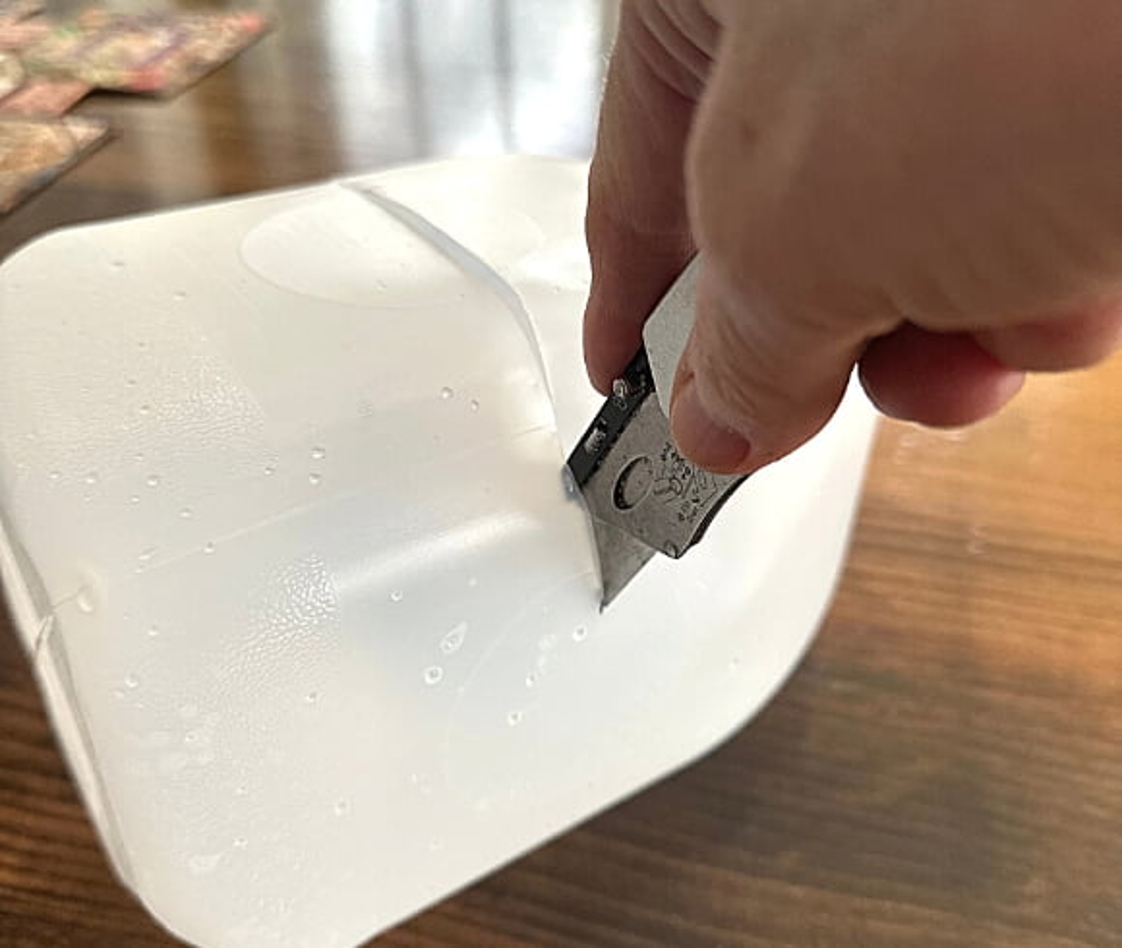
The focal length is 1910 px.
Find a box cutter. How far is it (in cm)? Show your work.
Location: (647, 455)
Endpoints: (604, 606), (697, 258)
Size in pixels = sqrt((697 - 604)**2 + (606 - 258)**2) = 360 px
Actual size ~ 6.3 cm
Depth = focal length * actual size / size in pixels = 1910 * 6.3 / 360 = 33.4 cm
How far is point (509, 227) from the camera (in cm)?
39.2
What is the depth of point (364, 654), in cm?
33.1
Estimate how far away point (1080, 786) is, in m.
0.364
